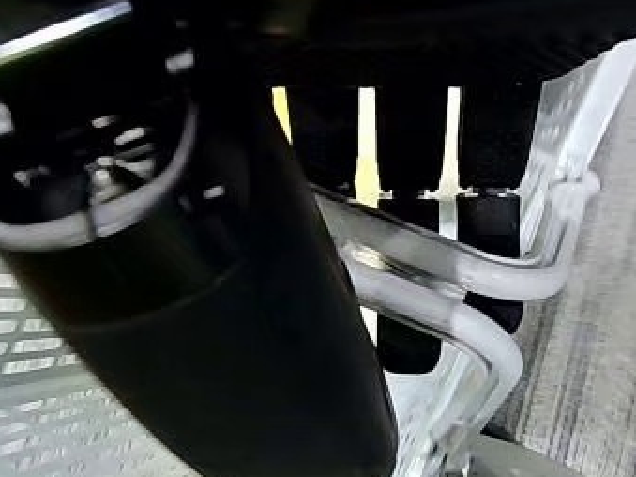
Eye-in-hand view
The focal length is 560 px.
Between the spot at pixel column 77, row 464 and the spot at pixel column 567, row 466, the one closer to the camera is the spot at pixel column 77, row 464.
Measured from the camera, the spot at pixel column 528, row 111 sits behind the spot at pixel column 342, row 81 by 1 inch.
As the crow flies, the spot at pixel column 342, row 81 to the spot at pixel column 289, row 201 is 1 inch.
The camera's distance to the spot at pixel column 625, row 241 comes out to 23 inches.
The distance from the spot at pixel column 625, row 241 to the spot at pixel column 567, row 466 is 9 inches.
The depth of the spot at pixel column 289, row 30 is 2 inches.
